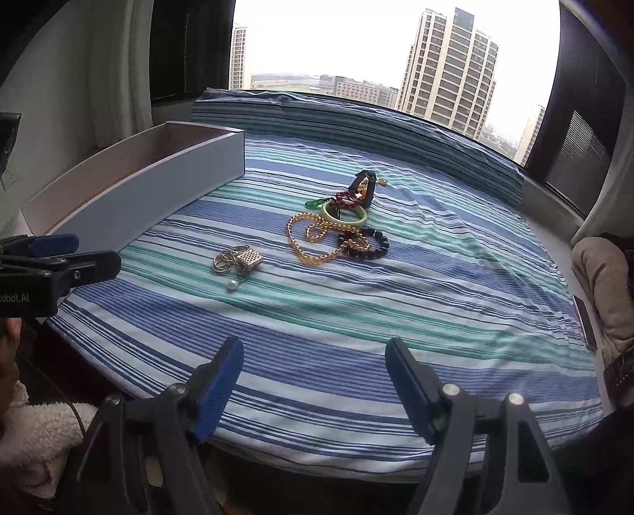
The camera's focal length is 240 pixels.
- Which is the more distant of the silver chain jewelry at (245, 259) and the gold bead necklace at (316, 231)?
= gold bead necklace
